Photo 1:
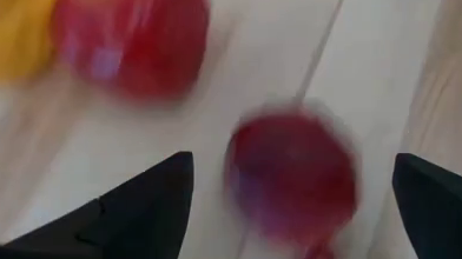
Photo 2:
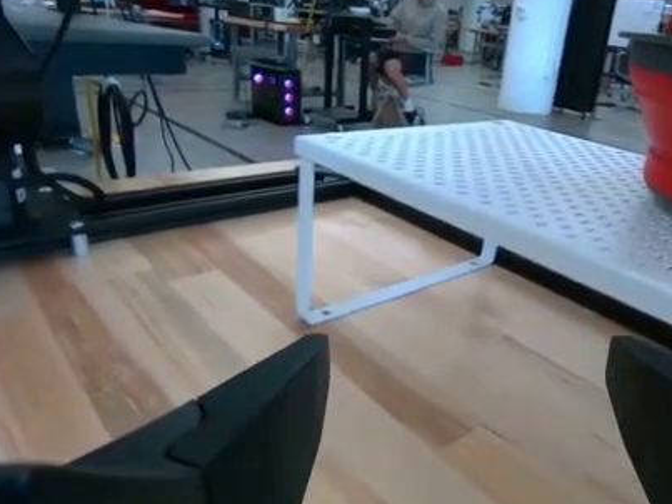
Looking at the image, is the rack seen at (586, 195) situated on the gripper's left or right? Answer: right
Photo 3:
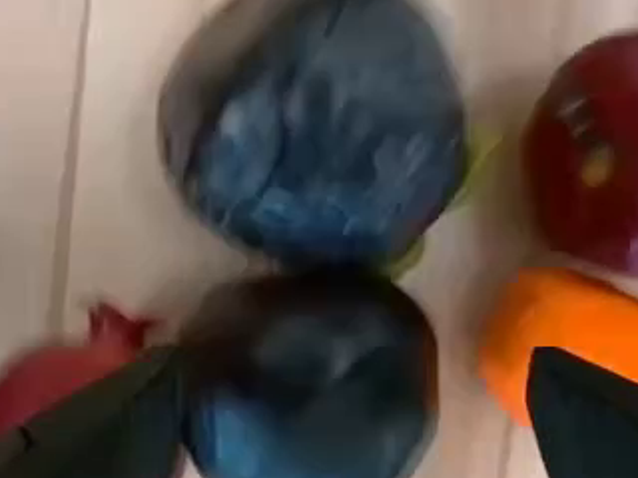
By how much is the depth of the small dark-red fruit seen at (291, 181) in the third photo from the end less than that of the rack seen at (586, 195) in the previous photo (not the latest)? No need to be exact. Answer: 17 cm
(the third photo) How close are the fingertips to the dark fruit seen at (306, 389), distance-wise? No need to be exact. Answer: about 1 cm
